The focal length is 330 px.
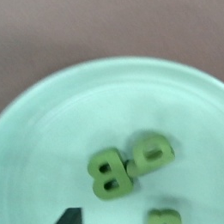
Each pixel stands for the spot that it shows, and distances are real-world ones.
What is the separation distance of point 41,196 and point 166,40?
128 mm

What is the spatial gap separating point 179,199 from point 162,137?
4.6 cm

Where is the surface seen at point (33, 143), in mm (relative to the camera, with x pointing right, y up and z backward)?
(-47, -20, -218)

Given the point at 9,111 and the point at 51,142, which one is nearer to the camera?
the point at 9,111

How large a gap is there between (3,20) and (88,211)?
0.13 m

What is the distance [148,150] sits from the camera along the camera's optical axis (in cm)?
21.1

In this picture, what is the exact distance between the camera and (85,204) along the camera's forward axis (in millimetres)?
229

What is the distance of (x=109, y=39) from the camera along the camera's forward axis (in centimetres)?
21.0

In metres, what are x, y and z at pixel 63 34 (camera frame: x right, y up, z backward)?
(-0.029, 0.047, -0.213)

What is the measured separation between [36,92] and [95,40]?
0.159ft

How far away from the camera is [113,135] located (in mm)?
216

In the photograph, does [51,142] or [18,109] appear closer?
[18,109]

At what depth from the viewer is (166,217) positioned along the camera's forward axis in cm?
21.7

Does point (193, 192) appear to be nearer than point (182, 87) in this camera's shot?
No

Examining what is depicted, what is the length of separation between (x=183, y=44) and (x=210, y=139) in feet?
0.21

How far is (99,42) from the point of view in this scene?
21.1cm

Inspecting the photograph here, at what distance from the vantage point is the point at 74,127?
21.7 centimetres

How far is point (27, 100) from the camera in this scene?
197 millimetres

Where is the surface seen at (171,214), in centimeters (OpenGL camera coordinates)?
(3.9, -6.8, -21.7)

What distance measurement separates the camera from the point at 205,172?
0.21 meters

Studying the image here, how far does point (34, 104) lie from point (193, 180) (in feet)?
0.36
